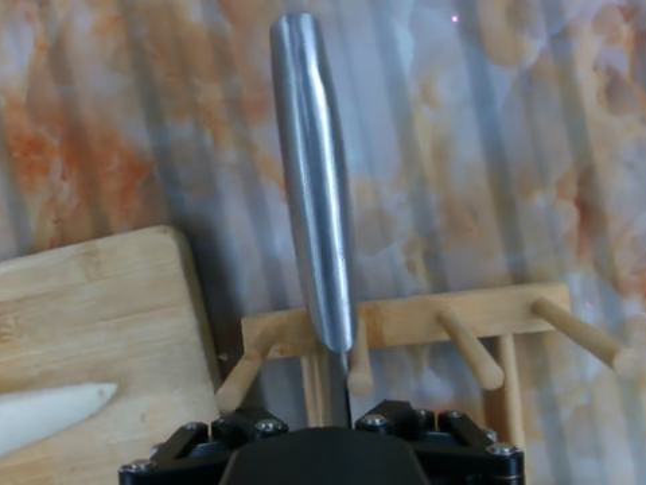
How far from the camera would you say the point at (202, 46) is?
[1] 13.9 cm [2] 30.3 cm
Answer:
[2]
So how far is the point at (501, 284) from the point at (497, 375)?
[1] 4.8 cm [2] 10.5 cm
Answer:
[2]
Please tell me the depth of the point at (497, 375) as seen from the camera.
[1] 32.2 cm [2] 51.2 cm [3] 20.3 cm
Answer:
[3]
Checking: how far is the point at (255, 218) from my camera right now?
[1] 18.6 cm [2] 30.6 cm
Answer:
[2]
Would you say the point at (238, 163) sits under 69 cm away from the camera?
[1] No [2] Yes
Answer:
[2]
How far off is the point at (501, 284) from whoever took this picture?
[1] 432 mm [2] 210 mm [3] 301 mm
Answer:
[3]
